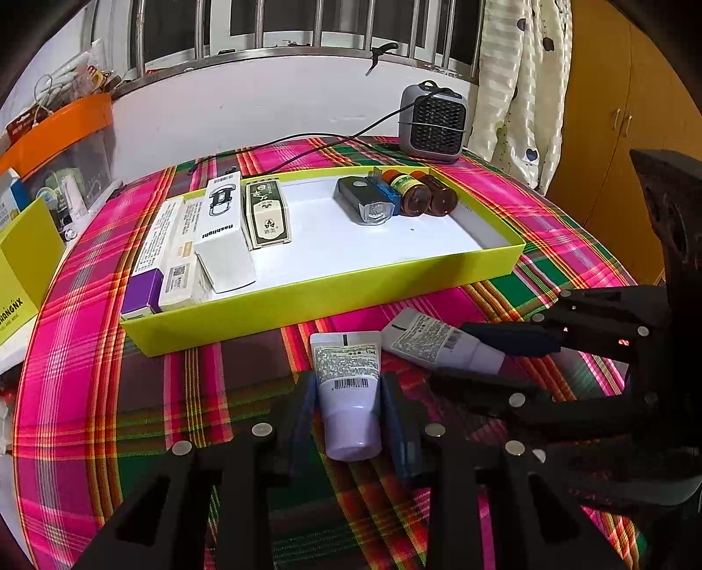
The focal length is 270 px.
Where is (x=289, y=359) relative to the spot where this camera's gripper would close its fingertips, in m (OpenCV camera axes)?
(-0.031, -0.007, 0.010)

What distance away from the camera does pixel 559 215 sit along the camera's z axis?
323 mm

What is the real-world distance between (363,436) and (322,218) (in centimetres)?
18.6

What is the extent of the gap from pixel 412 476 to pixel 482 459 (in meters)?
0.023

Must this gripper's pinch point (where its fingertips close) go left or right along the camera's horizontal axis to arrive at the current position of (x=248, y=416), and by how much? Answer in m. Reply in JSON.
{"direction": "left", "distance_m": 0.048}

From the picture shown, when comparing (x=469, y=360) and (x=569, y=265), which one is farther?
(x=569, y=265)

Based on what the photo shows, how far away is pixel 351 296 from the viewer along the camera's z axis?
152 millimetres

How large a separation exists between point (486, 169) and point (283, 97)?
0.483m

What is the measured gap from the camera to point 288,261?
0.187 m

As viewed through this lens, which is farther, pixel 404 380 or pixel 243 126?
pixel 243 126

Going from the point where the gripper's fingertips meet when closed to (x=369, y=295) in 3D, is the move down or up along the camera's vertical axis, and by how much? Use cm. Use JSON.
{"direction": "up", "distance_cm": 4.2}

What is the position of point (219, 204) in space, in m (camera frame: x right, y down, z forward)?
(-0.088, -0.071, 0.159)

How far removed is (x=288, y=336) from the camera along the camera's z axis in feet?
0.489

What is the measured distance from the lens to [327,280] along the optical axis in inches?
5.33

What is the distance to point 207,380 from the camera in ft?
0.418

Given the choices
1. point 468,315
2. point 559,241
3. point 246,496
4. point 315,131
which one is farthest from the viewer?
point 315,131

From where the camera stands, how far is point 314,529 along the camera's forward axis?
85 mm

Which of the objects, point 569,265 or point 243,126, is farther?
point 243,126

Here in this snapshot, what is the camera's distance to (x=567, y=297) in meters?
0.113

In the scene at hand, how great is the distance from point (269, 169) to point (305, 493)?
0.359 meters

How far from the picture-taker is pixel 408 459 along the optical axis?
70mm

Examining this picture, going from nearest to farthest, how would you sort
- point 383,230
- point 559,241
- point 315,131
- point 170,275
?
point 170,275
point 383,230
point 559,241
point 315,131

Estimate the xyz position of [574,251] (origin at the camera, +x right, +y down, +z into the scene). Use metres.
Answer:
(0.294, -0.073, 0.250)

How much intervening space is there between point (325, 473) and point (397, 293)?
11.0 centimetres

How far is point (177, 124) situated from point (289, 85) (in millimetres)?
279

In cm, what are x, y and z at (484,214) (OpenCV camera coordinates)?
(12.4, -8.5, 21.1)

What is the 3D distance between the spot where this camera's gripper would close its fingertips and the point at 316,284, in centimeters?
4.9
